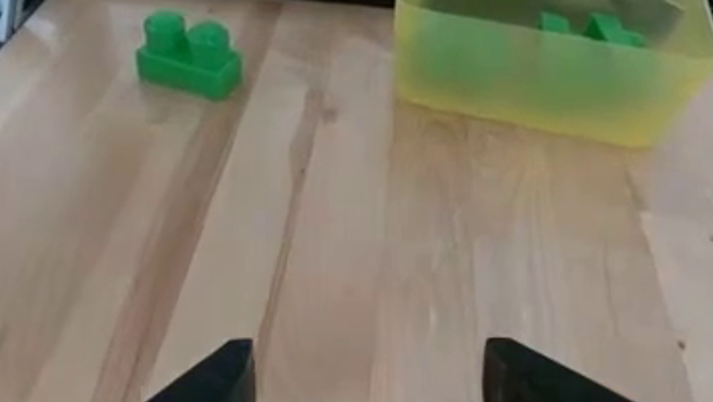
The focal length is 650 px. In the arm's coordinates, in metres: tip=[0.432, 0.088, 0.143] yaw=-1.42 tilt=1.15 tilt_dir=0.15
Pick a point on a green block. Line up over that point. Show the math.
Green block: pixel (187, 59)
Where the gripper would land: below the picture
Error right in the picture ≈ -0.085 m
Error up in the picture ≈ 0.317 m
Picture right, in the arm's axes = (cos(yaw), sin(yaw)) = (cos(-1.42), sin(-1.42)) = (0.150, -0.989)
Picture up, in the arm's axes = (-sin(yaw), cos(yaw)) = (0.989, 0.150)
Move = error right × picture right + error up × picture up = -0.085 × (0.150, -0.989) + 0.317 × (0.989, 0.150) = (0.301, 0.132) m
Goal = tip + move = (0.432, 0.088) + (0.301, 0.132) = (0.733, 0.220) m
Distance to move = √(0.301² + 0.132²) = 0.329 m
Lined up before moving (within 0.02 m)? 0.329 ≥ 0.02, so no
